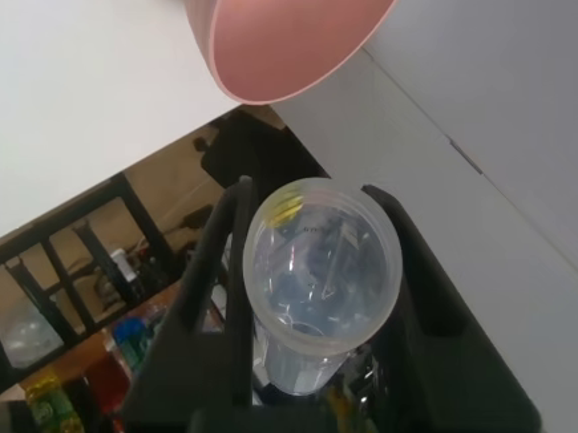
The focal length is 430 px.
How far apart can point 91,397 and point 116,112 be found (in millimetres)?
707

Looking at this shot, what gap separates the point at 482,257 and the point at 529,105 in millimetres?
205

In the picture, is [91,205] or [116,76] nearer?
[116,76]

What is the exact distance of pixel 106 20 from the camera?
0.816ft

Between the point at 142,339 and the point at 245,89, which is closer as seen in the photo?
the point at 245,89

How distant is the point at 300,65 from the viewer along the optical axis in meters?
0.306

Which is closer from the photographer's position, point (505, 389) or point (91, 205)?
point (505, 389)

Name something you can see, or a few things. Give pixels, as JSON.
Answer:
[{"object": "clear test tube", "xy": [323, 272]}]

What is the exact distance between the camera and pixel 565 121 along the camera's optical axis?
0.319 metres

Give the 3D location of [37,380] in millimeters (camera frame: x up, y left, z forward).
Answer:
(-297, 454, 755)

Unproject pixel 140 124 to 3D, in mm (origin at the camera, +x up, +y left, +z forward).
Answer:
(75, 120, 344)

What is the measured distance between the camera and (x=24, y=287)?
2.605 feet

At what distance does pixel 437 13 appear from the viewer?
358 mm

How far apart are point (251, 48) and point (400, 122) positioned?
238mm

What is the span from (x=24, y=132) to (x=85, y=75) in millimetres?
57

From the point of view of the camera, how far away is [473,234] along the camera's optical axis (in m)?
0.483

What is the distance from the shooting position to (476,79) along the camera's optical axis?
363mm

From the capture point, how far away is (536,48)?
1.003 feet
